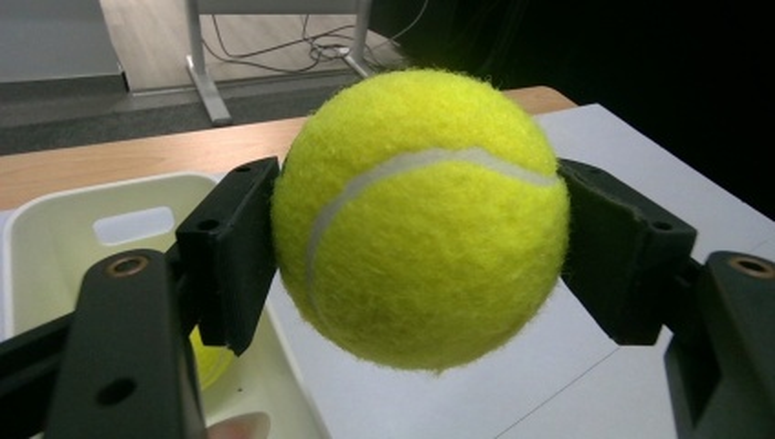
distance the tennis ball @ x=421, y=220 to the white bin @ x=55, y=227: 23.8 centimetres
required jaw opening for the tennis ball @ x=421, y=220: 6.7 centimetres
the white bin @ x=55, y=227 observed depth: 21.8 centimetres
